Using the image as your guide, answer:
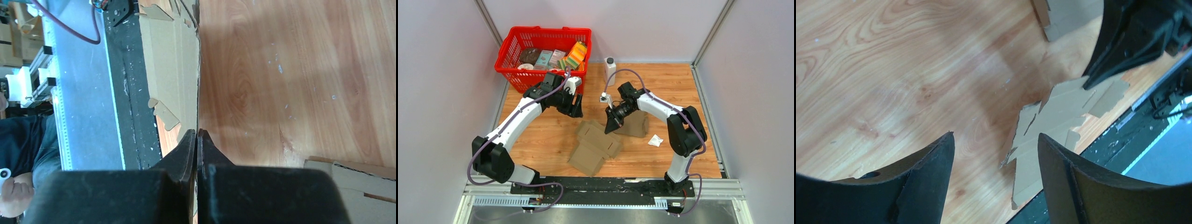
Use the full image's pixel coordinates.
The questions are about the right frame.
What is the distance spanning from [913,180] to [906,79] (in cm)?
22.4

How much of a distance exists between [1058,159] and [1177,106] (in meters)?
0.517

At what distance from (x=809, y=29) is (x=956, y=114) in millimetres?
194

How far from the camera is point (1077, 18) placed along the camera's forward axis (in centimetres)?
33.3

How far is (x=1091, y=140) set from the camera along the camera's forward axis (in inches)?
15.77

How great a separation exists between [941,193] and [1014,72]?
0.238 metres

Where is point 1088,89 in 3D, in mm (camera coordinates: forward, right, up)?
(238, 112, 27)

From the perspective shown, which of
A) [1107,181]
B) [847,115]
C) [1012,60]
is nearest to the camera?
[1107,181]

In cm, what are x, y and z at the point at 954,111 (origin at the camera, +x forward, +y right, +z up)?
(30.2, -5.8, 0.1)

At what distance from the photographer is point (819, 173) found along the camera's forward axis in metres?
0.263

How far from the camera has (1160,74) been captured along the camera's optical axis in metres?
0.424

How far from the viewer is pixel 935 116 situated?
295 millimetres

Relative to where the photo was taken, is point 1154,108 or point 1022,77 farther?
point 1154,108

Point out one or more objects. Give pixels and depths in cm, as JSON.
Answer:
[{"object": "wooden bench", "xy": [889, 69], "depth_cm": 26.4}, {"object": "paper box", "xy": [1057, 117], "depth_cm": 25.7}]

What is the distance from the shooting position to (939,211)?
113 mm

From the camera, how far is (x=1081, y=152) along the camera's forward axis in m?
0.401

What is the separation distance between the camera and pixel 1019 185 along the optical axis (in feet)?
1.050

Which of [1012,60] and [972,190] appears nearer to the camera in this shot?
[1012,60]
